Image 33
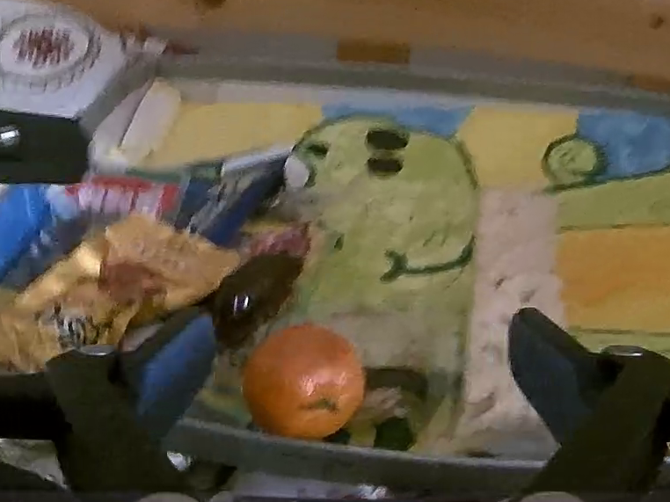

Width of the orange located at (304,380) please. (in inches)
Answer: I'd say 1.5 in.
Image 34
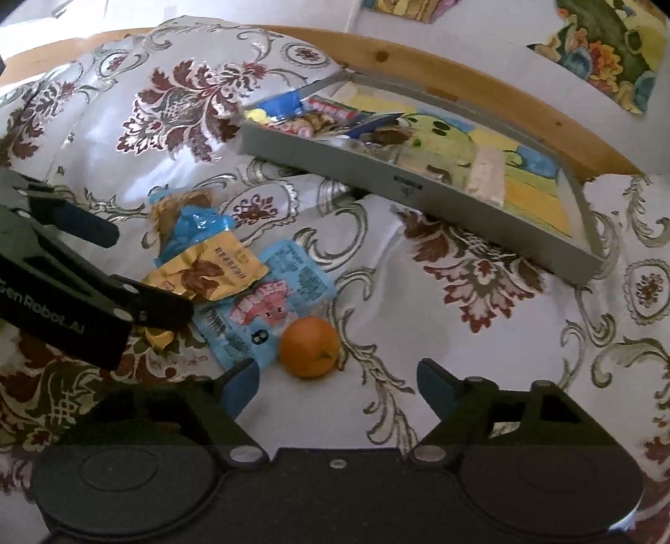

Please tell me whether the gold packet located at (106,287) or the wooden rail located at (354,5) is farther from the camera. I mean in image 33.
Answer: My answer is the wooden rail.
